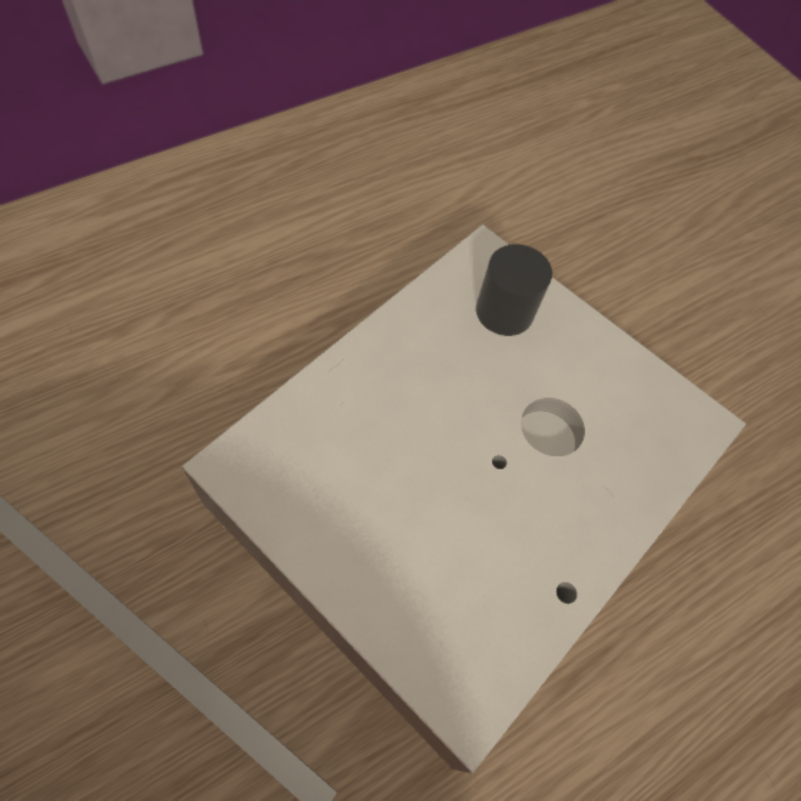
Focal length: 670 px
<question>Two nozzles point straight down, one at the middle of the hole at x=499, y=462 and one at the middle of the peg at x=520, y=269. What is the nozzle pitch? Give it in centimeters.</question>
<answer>7.0 centimeters.</answer>
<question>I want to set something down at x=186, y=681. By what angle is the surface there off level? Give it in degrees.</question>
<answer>0 deg.</answer>
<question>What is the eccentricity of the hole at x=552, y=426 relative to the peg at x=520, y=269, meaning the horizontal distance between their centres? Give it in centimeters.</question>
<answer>5.6 centimeters.</answer>
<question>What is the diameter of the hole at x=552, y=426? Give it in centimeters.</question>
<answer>2.5 centimeters.</answer>
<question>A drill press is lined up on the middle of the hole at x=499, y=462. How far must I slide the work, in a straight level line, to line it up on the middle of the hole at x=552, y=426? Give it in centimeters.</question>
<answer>2.7 centimeters.</answer>
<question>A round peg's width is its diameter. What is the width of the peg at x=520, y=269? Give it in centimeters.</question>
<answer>2.5 centimeters.</answer>
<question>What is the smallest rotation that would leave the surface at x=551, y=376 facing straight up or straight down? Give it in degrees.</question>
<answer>0 deg.</answer>
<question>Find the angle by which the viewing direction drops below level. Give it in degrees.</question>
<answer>62 deg.</answer>
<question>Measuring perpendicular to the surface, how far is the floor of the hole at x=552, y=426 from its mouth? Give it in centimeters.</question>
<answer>1.2 centimeters.</answer>
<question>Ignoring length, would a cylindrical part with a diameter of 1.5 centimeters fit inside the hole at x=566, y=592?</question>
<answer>No.</answer>
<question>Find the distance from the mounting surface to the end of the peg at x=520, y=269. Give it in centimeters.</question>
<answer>2.8 centimeters.</answer>
